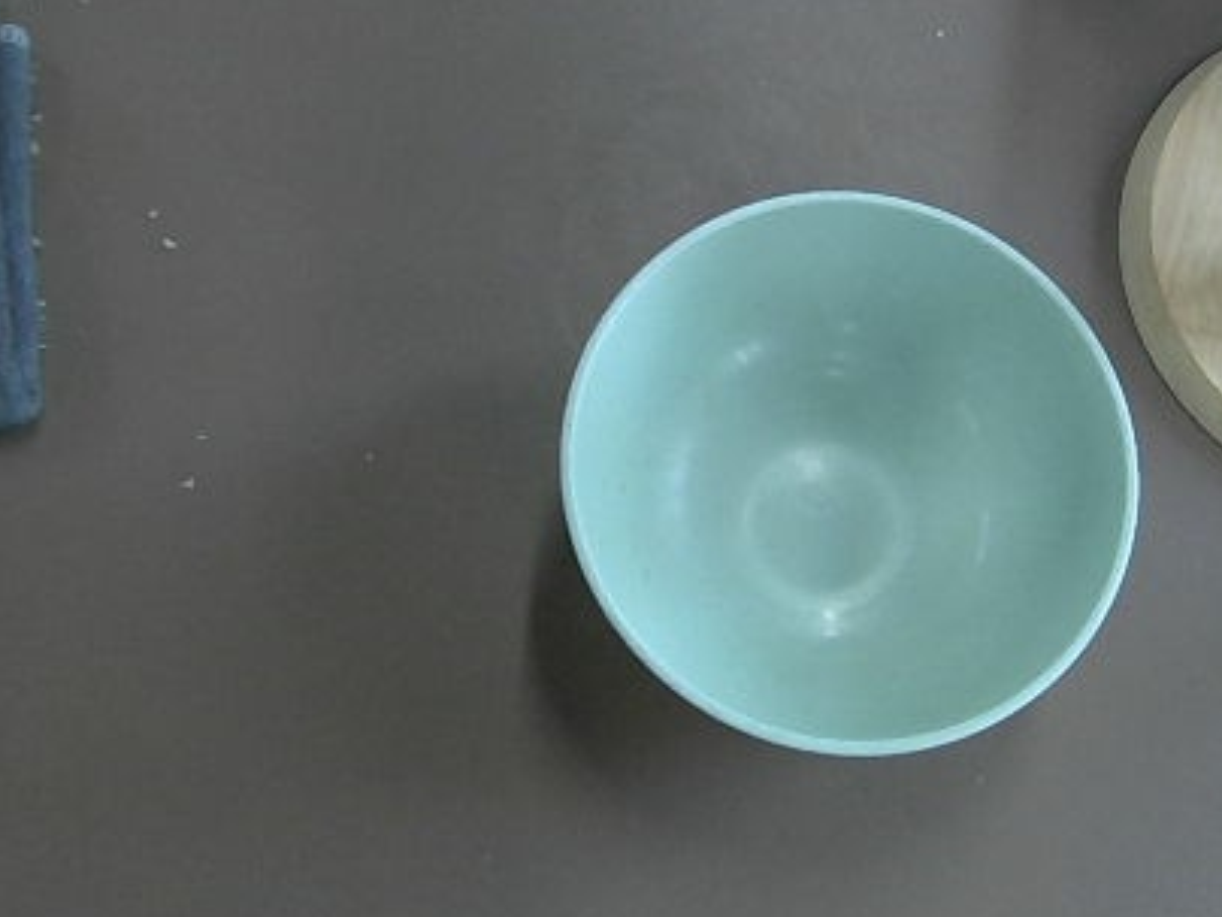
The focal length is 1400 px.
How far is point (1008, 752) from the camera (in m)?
0.37
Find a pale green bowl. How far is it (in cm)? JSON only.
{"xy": [854, 479], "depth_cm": 36.7}
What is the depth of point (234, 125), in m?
0.39
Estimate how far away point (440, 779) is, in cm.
35.2
